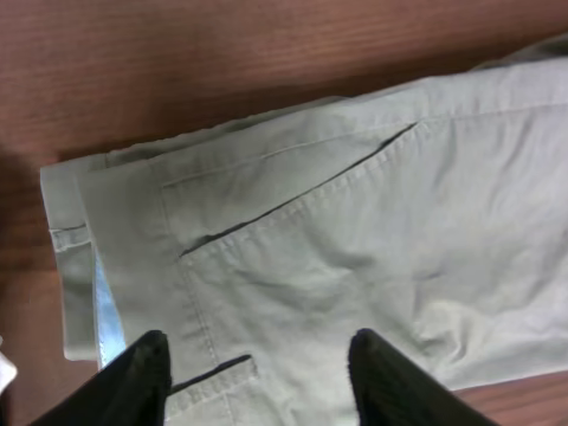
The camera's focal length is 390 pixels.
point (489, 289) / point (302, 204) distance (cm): 13.8
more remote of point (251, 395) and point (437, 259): point (437, 259)
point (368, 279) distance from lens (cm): 23.3
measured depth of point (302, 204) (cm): 21.8
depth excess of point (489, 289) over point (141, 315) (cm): 6.3
